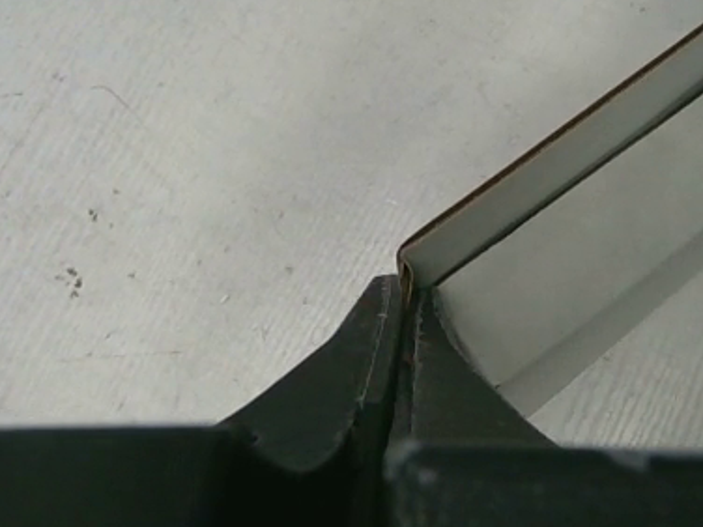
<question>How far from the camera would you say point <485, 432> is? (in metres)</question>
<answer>0.077</answer>
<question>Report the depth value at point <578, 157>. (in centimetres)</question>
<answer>14.9</answer>
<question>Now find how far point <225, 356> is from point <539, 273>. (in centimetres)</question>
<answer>15.4</answer>
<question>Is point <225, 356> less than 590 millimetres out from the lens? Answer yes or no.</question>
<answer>yes</answer>
